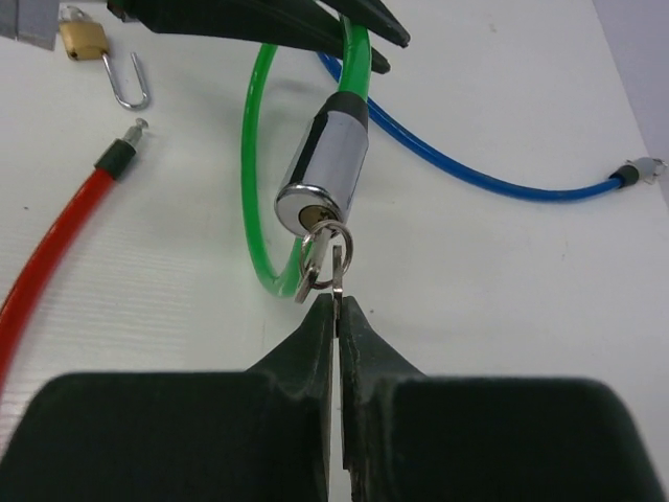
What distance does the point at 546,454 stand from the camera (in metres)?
0.030

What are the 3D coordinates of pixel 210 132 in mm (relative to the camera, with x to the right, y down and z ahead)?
(-102, -99, 327)

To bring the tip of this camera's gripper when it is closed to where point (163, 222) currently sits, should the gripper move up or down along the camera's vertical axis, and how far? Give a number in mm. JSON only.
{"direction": "up", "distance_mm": 42}

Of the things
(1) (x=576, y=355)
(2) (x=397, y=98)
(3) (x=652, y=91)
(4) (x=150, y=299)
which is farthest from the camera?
(3) (x=652, y=91)

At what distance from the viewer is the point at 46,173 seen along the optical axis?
276 millimetres

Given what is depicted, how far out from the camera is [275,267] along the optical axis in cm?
29.9

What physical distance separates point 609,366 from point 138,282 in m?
0.391

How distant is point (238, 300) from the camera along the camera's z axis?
28.2 centimetres

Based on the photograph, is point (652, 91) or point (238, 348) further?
point (652, 91)

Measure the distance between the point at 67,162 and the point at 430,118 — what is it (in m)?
0.317

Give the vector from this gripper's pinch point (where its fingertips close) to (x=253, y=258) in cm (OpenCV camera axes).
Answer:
(-5.9, -1.6, 14.1)

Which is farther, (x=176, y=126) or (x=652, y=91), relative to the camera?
(x=652, y=91)

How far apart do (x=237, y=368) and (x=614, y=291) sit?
0.361m

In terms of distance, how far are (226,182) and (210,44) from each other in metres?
0.143

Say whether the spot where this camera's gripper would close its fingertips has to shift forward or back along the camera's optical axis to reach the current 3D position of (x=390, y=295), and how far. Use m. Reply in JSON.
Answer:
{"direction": "forward", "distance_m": 0.170}

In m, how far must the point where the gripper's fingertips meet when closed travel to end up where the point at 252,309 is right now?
0.147

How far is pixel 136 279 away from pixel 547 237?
361 millimetres

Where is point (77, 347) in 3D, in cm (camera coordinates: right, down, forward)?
(-15.6, 5.5, 24.2)

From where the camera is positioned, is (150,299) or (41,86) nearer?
(150,299)

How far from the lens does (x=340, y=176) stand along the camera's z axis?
12.0cm

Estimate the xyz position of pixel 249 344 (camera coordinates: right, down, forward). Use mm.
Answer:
(-59, 59, 273)

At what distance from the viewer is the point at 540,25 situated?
0.545 metres

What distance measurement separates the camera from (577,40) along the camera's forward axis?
0.558 metres

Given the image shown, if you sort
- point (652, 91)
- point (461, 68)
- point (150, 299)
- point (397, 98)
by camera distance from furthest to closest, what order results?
point (652, 91) → point (461, 68) → point (397, 98) → point (150, 299)

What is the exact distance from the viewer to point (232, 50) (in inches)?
14.44

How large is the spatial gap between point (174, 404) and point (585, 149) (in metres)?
0.546

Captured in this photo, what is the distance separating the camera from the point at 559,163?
1.459ft
